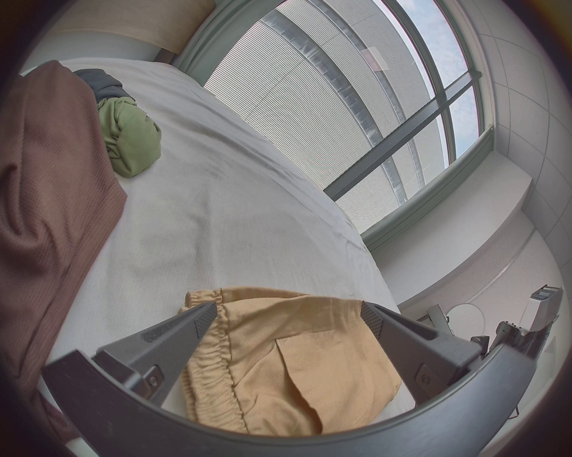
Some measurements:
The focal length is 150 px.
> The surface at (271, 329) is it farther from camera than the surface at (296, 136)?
no
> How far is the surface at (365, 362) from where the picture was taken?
approximately 19.3 centimeters
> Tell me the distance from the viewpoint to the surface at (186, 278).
approximately 12.6 centimeters
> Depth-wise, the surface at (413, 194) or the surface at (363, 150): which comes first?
the surface at (363, 150)
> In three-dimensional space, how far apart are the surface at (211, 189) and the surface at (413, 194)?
approximately 206.9 centimeters
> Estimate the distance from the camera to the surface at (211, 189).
approximately 22.3 centimeters
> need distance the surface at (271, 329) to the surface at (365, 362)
approximately 21.9 centimeters
